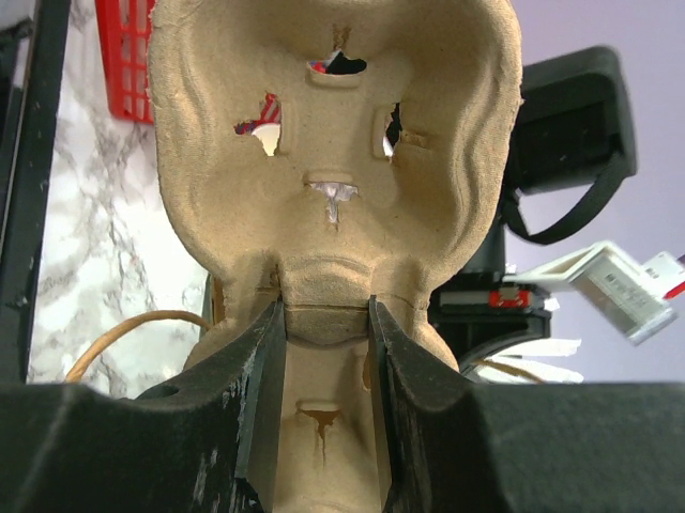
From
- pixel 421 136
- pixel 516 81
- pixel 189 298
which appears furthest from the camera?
pixel 189 298

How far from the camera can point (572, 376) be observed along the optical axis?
1.528 ft

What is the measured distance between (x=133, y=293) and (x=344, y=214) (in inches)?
16.46

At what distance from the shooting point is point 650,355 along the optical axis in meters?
0.572

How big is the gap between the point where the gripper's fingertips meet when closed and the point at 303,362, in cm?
2.2

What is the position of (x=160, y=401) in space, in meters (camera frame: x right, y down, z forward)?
(-0.029, 0.023, 0.066)

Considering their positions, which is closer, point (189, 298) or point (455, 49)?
point (455, 49)

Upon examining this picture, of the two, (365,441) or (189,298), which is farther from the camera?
(189,298)

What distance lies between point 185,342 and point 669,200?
0.651 metres

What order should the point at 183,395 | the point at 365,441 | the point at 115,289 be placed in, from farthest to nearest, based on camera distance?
the point at 115,289, the point at 365,441, the point at 183,395

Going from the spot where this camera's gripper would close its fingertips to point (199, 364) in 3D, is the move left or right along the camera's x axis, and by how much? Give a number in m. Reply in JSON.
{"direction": "left", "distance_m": 0.026}

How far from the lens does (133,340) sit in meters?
0.464

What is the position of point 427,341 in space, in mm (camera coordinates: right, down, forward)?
(28, 29, 146)

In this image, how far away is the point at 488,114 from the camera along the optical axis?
0.395ft

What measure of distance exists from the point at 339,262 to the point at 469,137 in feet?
0.182

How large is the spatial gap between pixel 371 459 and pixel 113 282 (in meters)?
0.422

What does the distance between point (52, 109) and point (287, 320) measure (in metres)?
0.570

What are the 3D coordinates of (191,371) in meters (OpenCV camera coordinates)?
(-0.033, 0.024, 0.089)

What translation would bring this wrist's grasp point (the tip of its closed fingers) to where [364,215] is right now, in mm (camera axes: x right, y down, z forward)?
(13, -35, 4)

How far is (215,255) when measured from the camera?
0.442ft

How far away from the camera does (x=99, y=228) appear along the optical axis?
0.496m

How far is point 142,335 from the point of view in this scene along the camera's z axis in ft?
1.546

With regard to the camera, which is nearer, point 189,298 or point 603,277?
point 603,277

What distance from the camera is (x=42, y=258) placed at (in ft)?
1.489

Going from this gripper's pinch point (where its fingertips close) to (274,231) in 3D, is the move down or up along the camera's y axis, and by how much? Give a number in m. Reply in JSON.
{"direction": "up", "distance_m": 0.029}

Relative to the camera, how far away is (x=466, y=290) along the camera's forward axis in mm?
238

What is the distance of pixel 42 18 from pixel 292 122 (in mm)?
655
